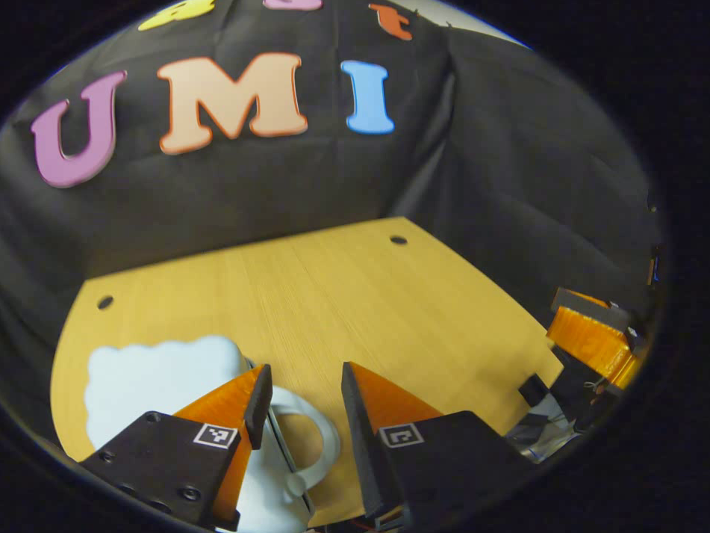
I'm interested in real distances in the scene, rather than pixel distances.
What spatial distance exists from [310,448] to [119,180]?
0.663 metres

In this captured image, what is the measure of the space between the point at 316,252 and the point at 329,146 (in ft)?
1.040

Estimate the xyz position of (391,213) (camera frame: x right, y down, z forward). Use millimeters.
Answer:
(132, -207, 809)

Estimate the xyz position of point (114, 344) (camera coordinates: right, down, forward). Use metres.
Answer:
(-0.459, 0.178, 0.261)

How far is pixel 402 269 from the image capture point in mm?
579

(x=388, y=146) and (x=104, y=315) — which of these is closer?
(x=104, y=315)

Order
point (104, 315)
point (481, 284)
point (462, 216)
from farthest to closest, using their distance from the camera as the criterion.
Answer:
point (462, 216) → point (481, 284) → point (104, 315)

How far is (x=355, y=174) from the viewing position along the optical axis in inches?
24.93

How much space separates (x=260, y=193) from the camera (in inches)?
20.53

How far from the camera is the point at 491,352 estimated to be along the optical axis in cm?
38.8

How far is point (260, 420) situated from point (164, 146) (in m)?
0.547

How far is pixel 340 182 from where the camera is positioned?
0.623 m

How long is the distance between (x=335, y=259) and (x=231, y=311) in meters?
0.285

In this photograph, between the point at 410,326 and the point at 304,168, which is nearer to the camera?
the point at 410,326

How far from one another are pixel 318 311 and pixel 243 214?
33.3cm

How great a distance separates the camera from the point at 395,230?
0.752 m

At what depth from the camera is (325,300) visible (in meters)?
0.464

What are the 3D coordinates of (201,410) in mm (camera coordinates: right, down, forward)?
(-62, 71, 68)

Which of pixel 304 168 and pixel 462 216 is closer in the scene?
pixel 304 168

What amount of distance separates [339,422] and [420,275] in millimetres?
412

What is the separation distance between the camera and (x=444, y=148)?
756 mm

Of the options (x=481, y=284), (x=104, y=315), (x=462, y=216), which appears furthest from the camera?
(x=462, y=216)

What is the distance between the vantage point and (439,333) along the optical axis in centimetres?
42.1
